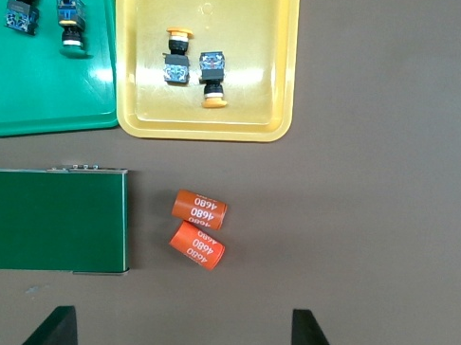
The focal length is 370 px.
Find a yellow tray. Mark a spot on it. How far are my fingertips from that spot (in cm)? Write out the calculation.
Where the fingertips would meet: at (187, 318), depth ~ 16.4 cm
Yellow tray: at (267, 12), depth ~ 55.5 cm
Ahead = object depth - fingertip depth = 55.5 - 16.4 = 39.1 cm
Right of the fingertips ~ 9.4 cm
Down from the fingertips ~ -32.1 cm
Total distance = sqrt(ahead**2 + right**2 + down**2) = sqrt(39.1**2 + 9.4**2 + (-32.1)**2) = 51.5 cm
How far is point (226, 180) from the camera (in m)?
0.601
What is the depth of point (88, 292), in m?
0.633
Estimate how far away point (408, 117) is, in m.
0.585
